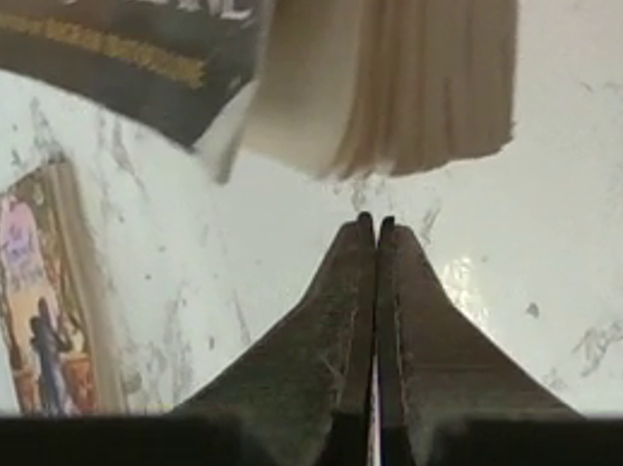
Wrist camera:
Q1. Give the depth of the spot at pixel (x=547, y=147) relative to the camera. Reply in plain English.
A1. The spot at pixel (x=547, y=147) sits about 0.337 m away.

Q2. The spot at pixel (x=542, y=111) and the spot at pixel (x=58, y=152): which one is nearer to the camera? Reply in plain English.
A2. The spot at pixel (x=542, y=111) sits closer.

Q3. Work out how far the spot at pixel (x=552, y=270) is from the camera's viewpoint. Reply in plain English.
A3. The depth is 0.346 m.

